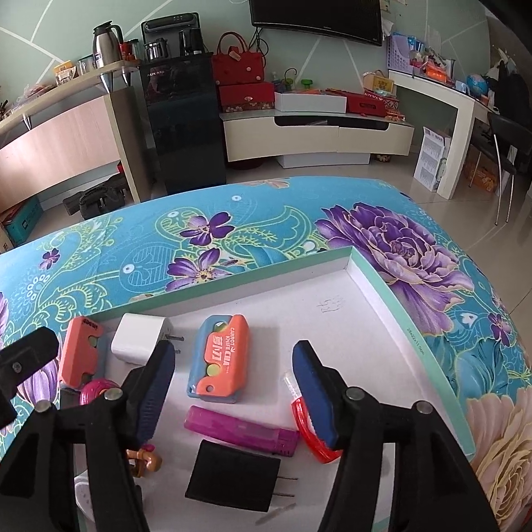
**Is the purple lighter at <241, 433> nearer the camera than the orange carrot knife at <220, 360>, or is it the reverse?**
It's the purple lighter.

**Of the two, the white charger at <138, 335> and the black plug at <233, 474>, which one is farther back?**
The white charger sits farther back.

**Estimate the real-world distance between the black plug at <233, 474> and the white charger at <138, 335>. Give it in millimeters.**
Looks like 131 mm.

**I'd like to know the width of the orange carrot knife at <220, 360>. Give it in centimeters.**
It measures about 4.4 cm.

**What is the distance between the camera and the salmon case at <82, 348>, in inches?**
That's 7.2 in.

